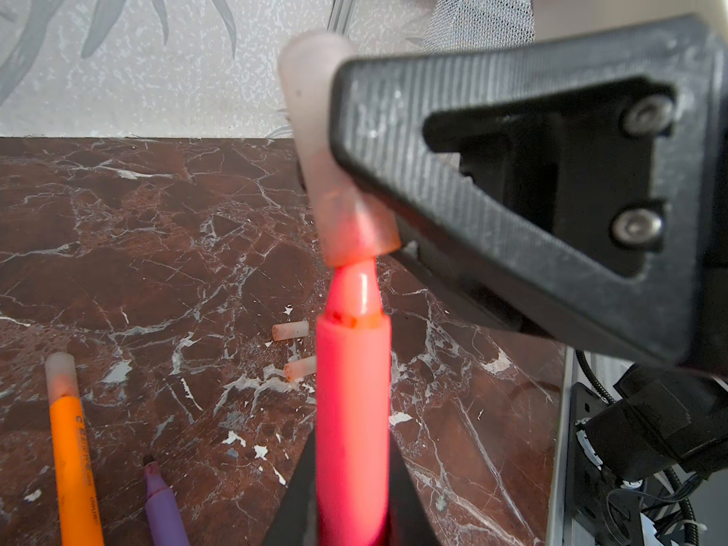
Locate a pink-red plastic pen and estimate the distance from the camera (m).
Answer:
(353,401), 0.055 m

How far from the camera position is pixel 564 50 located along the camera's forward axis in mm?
57

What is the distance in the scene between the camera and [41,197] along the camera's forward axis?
1.053ft

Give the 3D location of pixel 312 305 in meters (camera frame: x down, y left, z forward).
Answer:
(0.036, 0.062, 0.366)

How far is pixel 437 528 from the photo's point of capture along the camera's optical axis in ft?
0.798

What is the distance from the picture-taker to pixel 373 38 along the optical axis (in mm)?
677

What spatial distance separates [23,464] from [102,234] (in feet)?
0.713

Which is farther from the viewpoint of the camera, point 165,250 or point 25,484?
point 165,250

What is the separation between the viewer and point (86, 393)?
0.213 m

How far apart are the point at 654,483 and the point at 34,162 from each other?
2.646 feet

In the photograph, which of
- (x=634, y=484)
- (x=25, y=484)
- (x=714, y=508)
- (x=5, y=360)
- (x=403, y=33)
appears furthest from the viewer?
(x=403, y=33)

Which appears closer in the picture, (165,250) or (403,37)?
(165,250)

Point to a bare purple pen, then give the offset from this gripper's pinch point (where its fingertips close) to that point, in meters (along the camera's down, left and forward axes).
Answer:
(164,511), offset (0.081, 0.114, 0.083)

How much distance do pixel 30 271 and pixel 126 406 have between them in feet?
0.517

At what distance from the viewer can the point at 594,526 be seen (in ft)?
0.952

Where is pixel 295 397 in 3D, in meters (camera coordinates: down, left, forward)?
(0.105, 0.062, 0.274)

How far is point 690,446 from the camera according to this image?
273 mm

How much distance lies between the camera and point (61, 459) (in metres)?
0.174

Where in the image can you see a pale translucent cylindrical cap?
[314, 141]

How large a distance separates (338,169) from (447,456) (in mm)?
310
